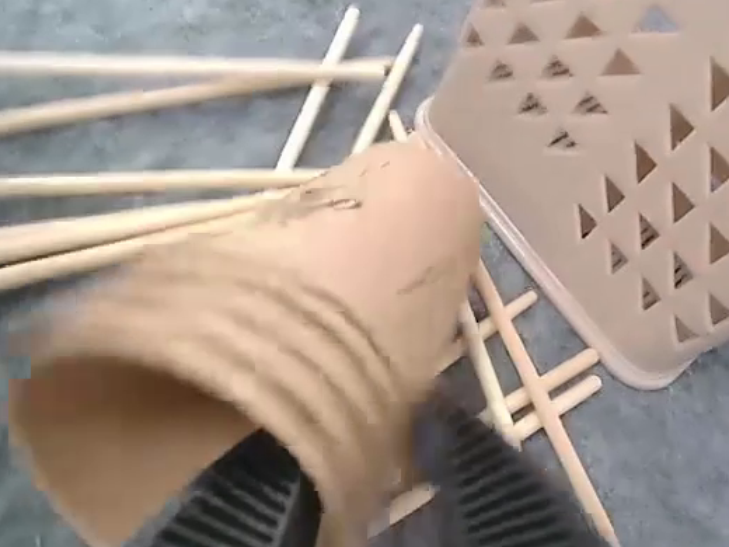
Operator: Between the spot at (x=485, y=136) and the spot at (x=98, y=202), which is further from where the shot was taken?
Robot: The more distant is the spot at (x=485, y=136).
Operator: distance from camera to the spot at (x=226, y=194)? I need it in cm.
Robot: Approximately 21.3 cm.
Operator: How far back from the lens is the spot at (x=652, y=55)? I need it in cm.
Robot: 17.2 cm from the camera.
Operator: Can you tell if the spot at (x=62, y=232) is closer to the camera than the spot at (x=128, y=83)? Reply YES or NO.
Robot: YES
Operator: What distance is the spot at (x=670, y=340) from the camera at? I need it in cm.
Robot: About 20.4 cm from the camera.
